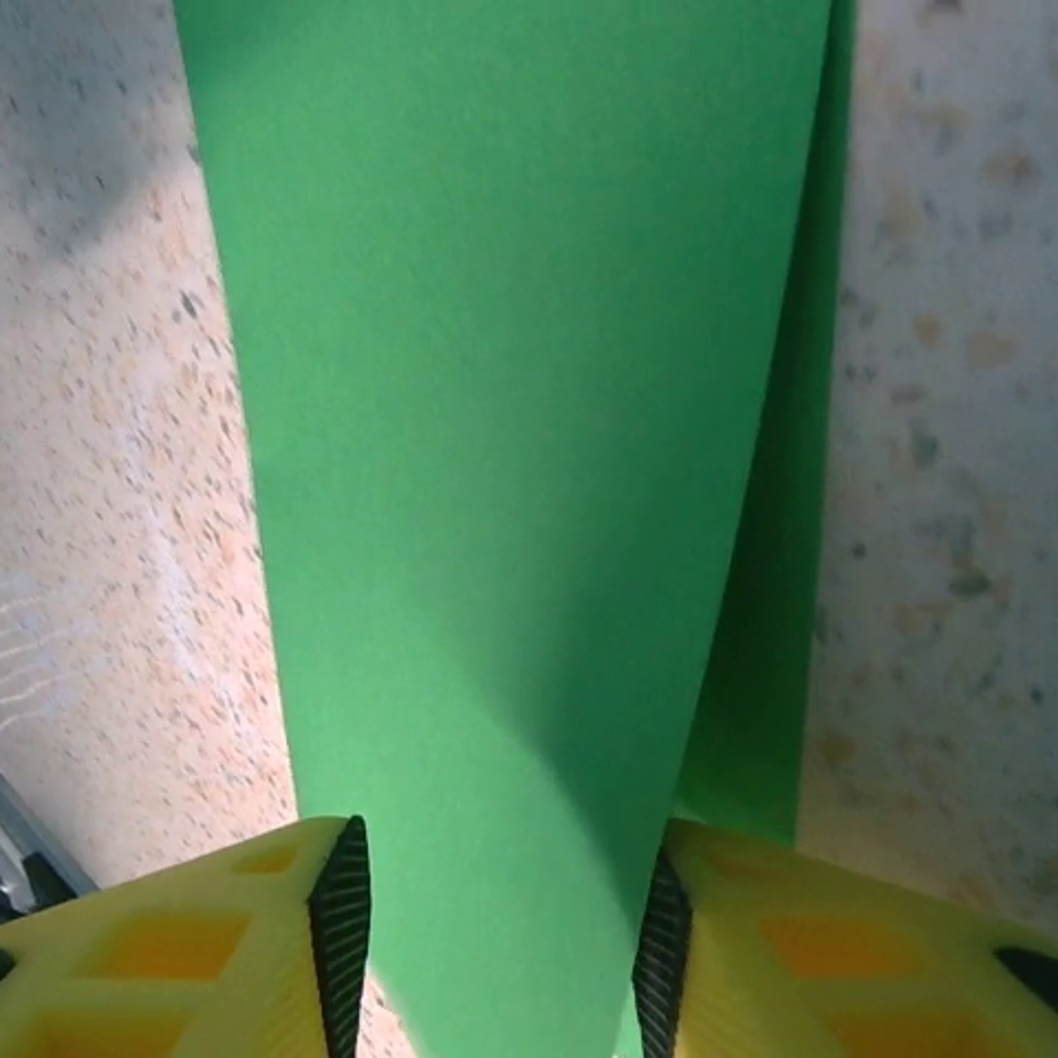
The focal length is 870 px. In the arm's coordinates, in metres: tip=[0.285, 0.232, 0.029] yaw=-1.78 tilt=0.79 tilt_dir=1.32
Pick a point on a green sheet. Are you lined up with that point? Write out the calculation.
Green sheet: at (508, 219)
Where the gripper would land if lowered vertically: (622, 763)
Offset right in the image ≈ -0.017 m
Offset up in the image ≈ 0.063 m
Image right, in the arm's axes = (cos(yaw), sin(yaw)) = (cos(-1.78), sin(-1.78)) = (-0.208, -0.978)
Image up, in the arm's axes = (-sin(yaw), cos(yaw)) = (0.978, -0.208)
Move = offset right · image right + offset up · image up = -0.017 · (-0.208, -0.978) + 0.063 · (0.978, -0.208) = (0.065, 0.004) m
Target = tip + move = (0.285, 0.232) + (0.065, 0.004) = (0.350, 0.236) m
Length of the move = √(0.065² + 0.004²) = 0.065 m
Lined up (within 0.02 m)? 0.065 ≥ 0.02, so no
